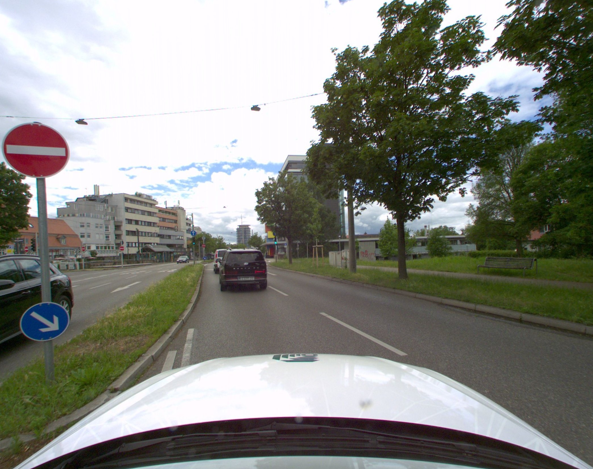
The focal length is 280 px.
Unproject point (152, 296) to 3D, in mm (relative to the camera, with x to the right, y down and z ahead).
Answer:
(-4312, 1844, 8061)

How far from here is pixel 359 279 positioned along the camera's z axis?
1252 cm

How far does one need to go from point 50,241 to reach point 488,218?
83.4 metres

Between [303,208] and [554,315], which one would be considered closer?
[554,315]

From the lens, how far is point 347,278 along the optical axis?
1323cm

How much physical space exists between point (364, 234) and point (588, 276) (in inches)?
2550

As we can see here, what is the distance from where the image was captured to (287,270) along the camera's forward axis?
875 inches

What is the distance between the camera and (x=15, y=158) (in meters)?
3.00

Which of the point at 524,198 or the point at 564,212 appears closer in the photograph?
the point at 564,212

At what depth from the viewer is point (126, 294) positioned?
1033cm

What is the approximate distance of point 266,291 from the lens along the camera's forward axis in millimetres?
10450

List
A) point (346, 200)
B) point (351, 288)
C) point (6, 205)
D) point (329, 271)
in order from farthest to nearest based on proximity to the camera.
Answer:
point (6, 205) > point (329, 271) > point (346, 200) > point (351, 288)

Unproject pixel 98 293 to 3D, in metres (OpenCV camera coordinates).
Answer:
(-8.01, 2.35, 10.88)

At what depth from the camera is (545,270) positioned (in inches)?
467

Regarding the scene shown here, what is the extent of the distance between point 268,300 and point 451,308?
5.12 metres

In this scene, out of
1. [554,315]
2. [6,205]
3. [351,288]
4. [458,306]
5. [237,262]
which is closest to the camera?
[554,315]

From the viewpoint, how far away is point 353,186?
12853mm

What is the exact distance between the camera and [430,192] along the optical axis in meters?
11.2

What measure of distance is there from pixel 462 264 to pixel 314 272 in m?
8.64

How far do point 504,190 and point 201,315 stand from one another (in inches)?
1768

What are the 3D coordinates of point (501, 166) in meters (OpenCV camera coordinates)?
(6.54, -2.12, 9.07)

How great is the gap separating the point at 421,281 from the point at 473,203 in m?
36.9

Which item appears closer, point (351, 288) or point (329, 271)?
point (351, 288)
